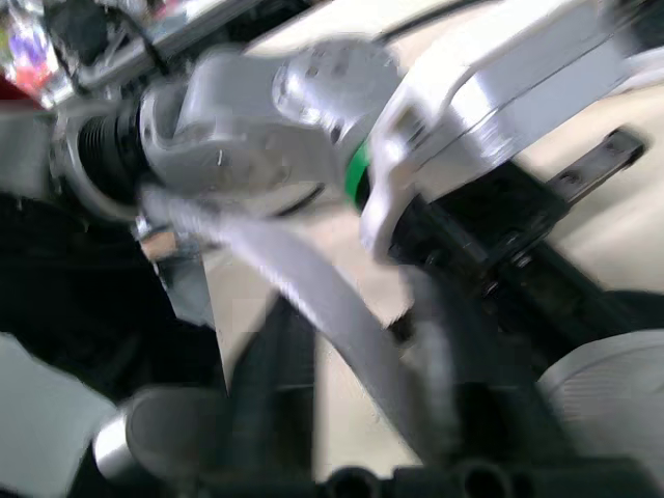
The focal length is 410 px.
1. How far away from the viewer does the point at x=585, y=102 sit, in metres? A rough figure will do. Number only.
0.08
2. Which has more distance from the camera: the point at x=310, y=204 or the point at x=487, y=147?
point at x=310, y=204
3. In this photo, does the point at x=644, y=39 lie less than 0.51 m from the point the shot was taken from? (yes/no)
Yes.
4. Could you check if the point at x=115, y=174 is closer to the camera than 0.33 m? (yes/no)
Yes.
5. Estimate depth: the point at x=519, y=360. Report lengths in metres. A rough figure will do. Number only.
0.08
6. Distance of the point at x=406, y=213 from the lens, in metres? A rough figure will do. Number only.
0.11
